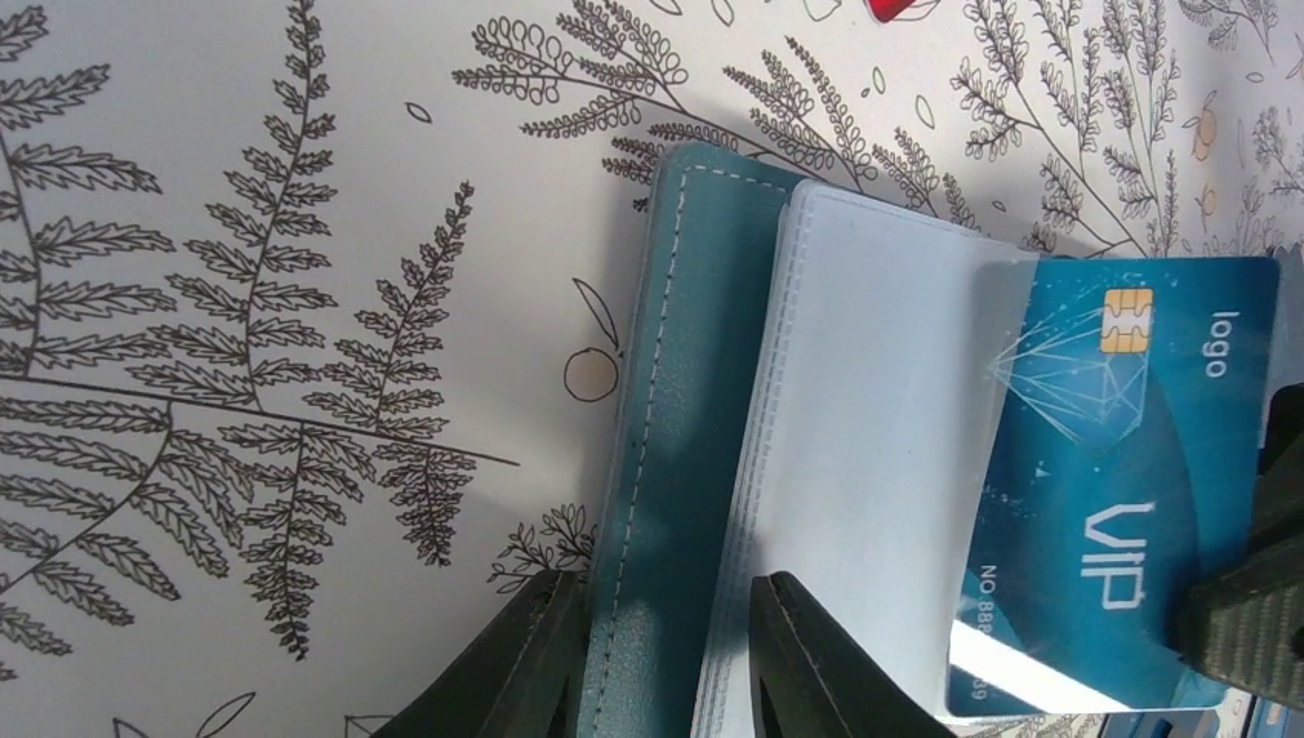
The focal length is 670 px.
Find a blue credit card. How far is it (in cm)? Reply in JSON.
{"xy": [1129, 368], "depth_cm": 12.1}
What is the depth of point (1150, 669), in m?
0.13
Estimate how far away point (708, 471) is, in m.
0.10
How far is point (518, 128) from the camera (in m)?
0.09
